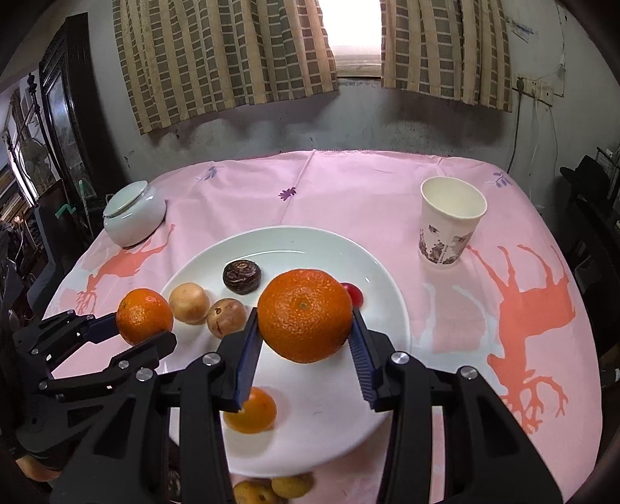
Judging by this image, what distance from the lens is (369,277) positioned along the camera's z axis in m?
0.22

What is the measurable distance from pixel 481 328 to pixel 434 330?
0.05 m

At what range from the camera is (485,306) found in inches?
7.41

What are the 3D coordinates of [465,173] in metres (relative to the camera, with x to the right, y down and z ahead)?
(0.287, -0.143, 0.343)

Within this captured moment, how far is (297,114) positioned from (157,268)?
2.493 ft

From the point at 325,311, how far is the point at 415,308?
153 mm

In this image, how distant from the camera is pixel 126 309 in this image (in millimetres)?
127

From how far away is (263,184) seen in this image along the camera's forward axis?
40.5cm

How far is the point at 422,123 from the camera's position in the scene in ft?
2.32

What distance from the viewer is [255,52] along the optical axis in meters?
0.51

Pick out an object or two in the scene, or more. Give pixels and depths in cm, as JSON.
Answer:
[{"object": "paper cup", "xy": [450, 221], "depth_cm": 18.4}, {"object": "yellow-orange fruit", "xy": [252, 413], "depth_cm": 13.4}]

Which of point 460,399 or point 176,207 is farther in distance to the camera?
point 176,207

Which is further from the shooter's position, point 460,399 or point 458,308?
point 458,308

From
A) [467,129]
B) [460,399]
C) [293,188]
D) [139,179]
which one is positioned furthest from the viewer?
[139,179]

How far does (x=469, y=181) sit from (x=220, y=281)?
419mm

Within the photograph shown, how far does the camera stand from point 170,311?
0.489 feet

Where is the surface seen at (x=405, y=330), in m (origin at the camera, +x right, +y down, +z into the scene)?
(0.078, 0.061, 0.170)

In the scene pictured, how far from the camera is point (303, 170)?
40.7cm
